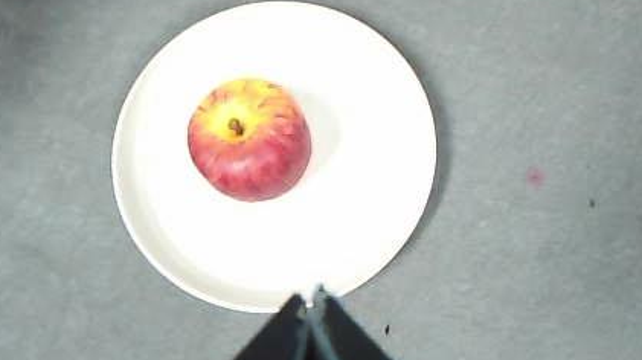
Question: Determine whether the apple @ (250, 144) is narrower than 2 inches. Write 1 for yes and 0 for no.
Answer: 0

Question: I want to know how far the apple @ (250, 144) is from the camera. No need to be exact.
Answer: The apple @ (250, 144) is at a depth of 39 centimetres.

